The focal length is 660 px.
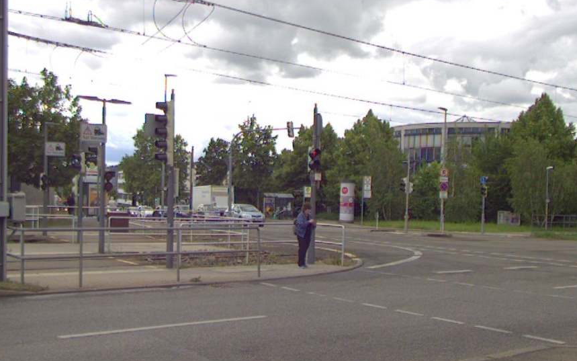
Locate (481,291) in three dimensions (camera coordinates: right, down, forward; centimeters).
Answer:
(332, 187, 1204)

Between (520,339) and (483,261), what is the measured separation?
1148cm

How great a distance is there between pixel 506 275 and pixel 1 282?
34.3 ft

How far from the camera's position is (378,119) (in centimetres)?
7689

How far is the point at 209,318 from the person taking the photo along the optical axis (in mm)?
8187

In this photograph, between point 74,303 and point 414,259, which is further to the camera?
point 414,259

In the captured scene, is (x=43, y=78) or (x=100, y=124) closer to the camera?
(x=100, y=124)

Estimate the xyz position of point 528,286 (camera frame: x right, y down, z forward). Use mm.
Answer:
(4378, 1904, 12846)

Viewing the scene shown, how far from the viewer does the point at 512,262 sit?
18618 mm

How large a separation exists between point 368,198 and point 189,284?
176 feet

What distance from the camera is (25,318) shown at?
25.5 feet

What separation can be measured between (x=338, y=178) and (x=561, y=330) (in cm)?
5840

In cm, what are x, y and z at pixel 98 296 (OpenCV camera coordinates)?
(-288, 168, 966)

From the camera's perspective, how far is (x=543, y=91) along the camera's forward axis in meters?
71.4

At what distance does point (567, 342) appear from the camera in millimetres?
7085

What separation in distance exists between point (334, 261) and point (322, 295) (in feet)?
19.2

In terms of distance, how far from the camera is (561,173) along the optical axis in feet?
202

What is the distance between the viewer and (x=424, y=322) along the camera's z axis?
8702 millimetres

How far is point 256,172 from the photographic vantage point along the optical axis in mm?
77664

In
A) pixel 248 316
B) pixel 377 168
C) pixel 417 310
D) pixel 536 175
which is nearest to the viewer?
pixel 248 316

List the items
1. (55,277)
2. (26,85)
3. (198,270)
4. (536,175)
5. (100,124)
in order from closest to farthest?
(55,277) → (198,270) → (100,124) → (26,85) → (536,175)

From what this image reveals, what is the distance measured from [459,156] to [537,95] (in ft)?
58.7

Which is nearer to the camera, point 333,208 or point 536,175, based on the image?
point 536,175
